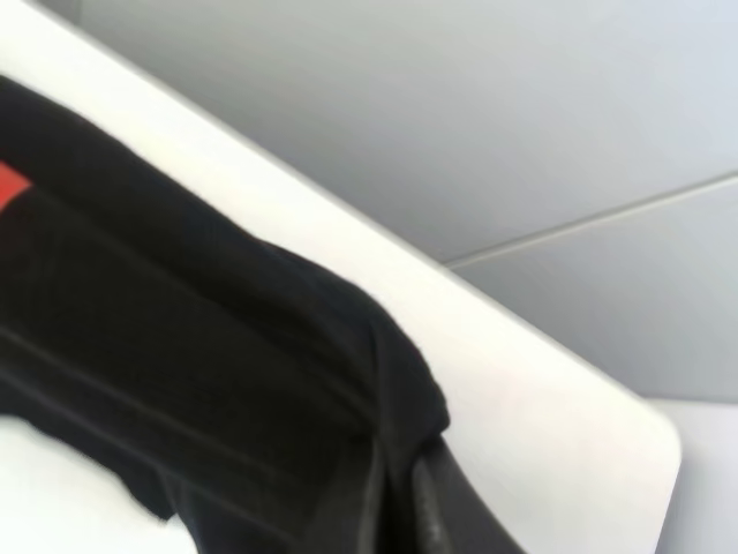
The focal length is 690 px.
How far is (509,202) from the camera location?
50.2 cm

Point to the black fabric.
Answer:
(174, 345)

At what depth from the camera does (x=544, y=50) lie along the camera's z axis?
14.41 inches

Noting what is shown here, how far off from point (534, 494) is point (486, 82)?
266 millimetres

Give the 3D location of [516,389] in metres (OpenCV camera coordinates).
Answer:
(0.101, 0.073, 0.470)

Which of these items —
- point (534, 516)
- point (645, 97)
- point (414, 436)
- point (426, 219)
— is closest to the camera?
point (414, 436)

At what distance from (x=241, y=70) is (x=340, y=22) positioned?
0.110 metres

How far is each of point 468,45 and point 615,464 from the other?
309 mm

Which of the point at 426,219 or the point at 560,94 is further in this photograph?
the point at 426,219

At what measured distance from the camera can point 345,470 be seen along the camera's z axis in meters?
0.101

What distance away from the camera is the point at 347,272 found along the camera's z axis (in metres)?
0.430

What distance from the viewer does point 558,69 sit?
0.374 m

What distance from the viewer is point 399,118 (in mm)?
465

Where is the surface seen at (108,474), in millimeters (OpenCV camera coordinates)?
(-128, 96, 349)

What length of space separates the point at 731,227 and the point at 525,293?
21.4 centimetres

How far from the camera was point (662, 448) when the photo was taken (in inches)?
20.66

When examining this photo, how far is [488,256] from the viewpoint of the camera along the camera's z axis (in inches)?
23.14

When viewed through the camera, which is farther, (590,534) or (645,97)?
(590,534)
